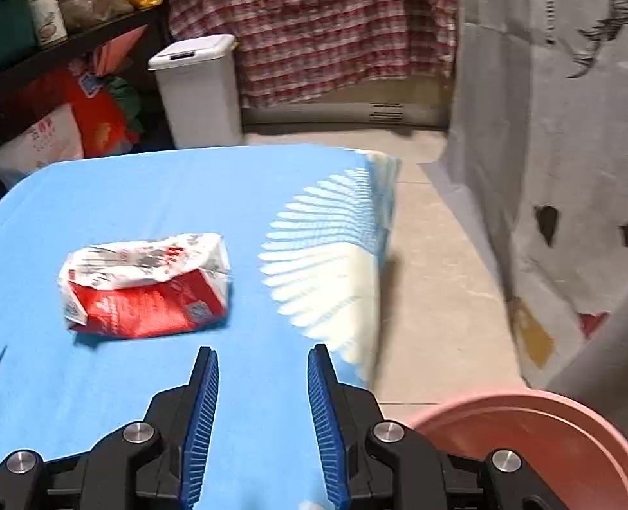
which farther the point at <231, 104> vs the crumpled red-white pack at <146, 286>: the point at <231, 104>
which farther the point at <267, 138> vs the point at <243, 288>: the point at <267, 138>
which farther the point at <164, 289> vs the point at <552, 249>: the point at <552, 249>
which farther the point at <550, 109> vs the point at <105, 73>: the point at <105, 73>
